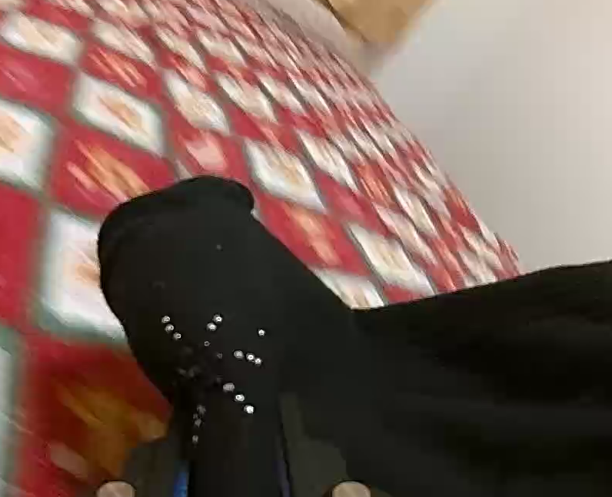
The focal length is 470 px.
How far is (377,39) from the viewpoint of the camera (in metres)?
1.862

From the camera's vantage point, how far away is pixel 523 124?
181.4cm

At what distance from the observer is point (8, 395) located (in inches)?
6.09

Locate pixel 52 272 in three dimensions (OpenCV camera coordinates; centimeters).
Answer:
(-12.9, 1.1, 21.7)

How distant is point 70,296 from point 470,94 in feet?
7.207

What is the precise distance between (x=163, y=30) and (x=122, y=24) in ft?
0.297

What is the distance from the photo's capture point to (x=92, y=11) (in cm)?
52.4

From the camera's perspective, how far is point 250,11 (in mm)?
1228

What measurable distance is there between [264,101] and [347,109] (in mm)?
336

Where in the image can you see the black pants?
(479, 375)

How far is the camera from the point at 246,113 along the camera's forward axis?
548 millimetres

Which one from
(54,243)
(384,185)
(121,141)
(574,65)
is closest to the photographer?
(54,243)

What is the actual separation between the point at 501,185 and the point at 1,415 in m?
1.958

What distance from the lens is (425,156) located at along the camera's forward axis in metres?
1.124

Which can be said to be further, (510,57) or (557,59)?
(510,57)

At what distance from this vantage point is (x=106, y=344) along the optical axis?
0.207 metres

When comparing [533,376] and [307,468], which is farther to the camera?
[533,376]

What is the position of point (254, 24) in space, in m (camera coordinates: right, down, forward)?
(-0.111, -0.565, 1.089)
